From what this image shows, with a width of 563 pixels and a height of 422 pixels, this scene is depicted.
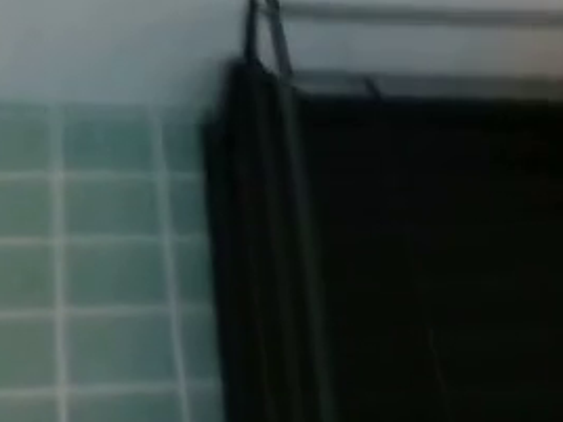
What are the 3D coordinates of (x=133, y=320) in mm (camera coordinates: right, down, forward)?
(-67, 50, 579)

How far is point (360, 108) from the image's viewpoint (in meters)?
0.674

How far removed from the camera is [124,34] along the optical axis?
62.5 centimetres

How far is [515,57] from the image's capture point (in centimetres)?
65.5

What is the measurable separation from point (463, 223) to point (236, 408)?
0.164 meters

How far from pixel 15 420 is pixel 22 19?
0.650 ft

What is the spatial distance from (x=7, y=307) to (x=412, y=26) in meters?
0.239

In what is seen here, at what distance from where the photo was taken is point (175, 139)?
67.0 centimetres

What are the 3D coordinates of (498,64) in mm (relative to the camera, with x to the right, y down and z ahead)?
(111, -76, 659)

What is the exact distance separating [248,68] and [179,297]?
0.119 metres

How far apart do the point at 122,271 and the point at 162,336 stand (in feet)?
0.140

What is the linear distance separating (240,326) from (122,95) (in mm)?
165

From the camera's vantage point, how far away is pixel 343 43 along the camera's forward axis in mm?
638

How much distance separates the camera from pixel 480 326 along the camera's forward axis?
0.584 meters

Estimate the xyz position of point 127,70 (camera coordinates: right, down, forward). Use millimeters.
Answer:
(-78, -72, 645)

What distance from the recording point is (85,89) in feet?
2.142

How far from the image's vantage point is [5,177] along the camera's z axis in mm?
631

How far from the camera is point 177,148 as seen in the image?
0.666m
